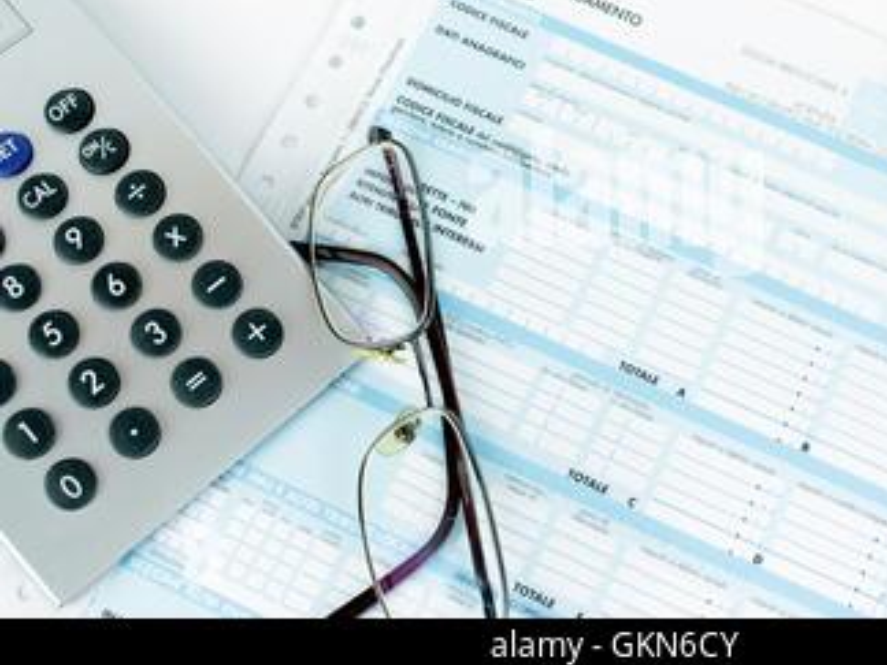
**Question:** Depth of the eyeglass frame from the viewer?
**Answer:** Roughly 522 mm from the viewpoint.

